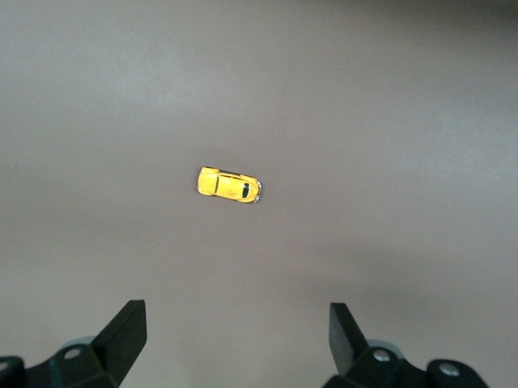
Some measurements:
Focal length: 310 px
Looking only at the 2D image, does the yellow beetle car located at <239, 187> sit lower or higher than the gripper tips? The yellow beetle car located at <239, 187> is higher in the 2D image.
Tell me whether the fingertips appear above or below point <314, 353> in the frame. The fingertips appear above point <314, 353> in the frame.
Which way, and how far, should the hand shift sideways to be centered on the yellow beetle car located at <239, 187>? Around 2.1 cm to the left.
